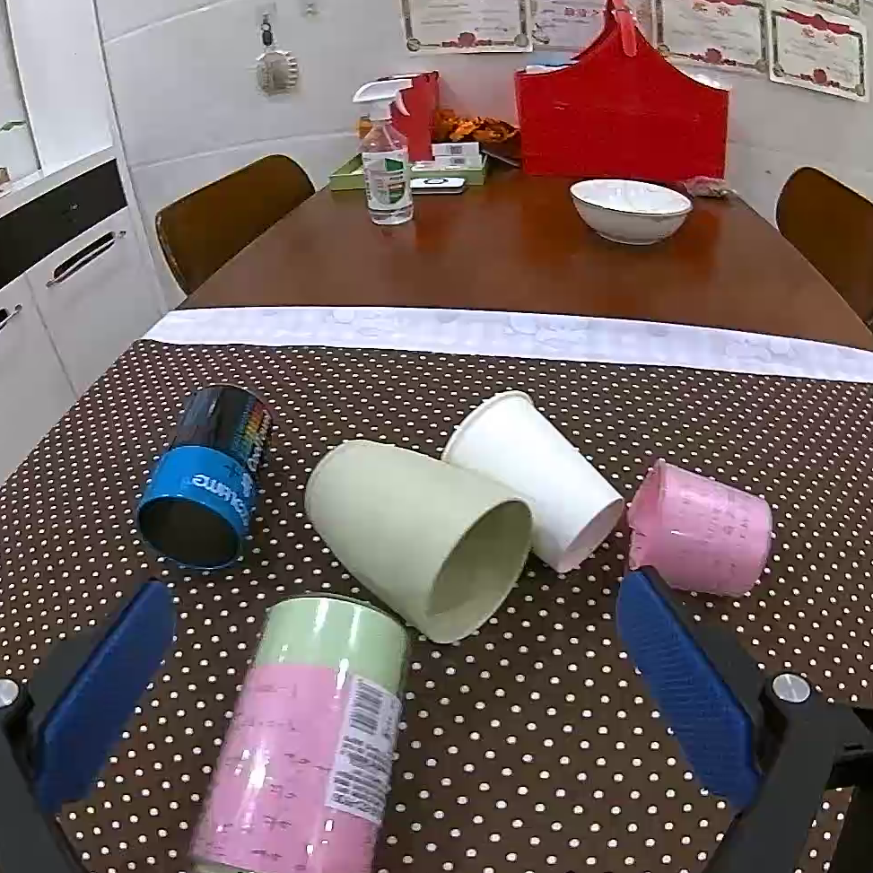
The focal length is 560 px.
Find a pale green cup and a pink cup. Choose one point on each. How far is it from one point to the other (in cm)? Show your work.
Pale green cup: pixel (420, 553), depth ≈ 23.4 cm
Pink cup: pixel (702, 530), depth ≈ 24.0 cm
Difference in the image plane ≈ 14.1 cm
Depth difference = 24.0 - 23.4 = 0.6 cm
Straight-line distance = sqrt(difference in the image plane^2 + depth difference^2) = sqrt(14.1^2 + 0.6^2) = 14.1 cm
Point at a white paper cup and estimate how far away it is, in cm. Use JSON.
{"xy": [536, 476], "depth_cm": 28.0}
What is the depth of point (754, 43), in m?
0.81
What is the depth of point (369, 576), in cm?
26.1
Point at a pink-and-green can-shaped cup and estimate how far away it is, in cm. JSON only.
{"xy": [308, 755], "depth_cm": 16.9}
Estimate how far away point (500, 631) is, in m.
0.27
